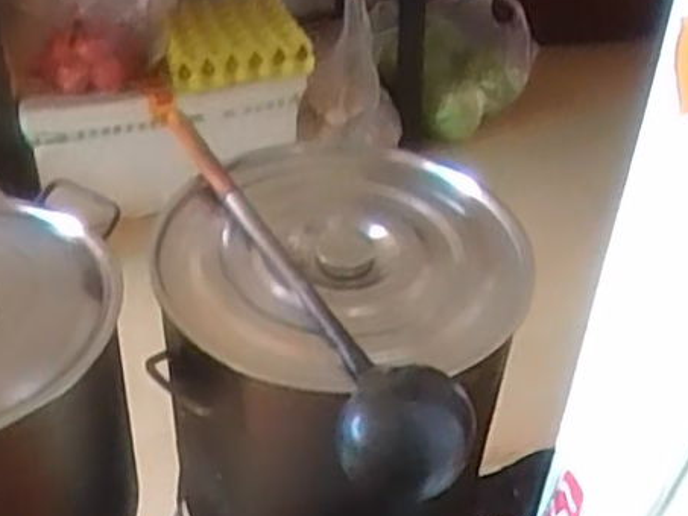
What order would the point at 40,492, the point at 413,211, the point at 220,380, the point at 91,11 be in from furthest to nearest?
the point at 91,11, the point at 413,211, the point at 220,380, the point at 40,492

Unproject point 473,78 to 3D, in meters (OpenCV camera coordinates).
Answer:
(0.290, -0.404, 2.270)

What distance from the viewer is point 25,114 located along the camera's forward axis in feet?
6.777

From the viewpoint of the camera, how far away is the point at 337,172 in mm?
1175

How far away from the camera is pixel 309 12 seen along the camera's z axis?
7.959ft

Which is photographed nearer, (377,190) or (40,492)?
(40,492)

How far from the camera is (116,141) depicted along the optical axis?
2.073 meters

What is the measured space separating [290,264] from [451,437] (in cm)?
26.9

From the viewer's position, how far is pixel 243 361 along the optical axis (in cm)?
99.7

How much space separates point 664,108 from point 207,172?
0.606 meters

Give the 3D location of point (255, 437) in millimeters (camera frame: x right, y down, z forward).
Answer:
(-87, 178, 992)

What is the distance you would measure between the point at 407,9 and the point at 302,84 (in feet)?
1.034

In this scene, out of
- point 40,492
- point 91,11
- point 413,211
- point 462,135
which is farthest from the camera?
point 462,135

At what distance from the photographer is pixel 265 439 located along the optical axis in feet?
3.282

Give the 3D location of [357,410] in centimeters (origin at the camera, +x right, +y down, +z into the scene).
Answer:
(1.2, 14.0, 92.1)

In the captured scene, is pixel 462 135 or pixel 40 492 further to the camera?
pixel 462 135

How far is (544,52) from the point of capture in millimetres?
2277

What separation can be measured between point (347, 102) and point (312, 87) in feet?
0.276

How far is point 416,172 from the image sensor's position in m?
1.133

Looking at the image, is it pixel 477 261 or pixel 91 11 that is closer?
pixel 477 261

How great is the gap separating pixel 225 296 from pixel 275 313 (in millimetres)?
66

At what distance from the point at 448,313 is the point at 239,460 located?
10.33 inches

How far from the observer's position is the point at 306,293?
3.322ft
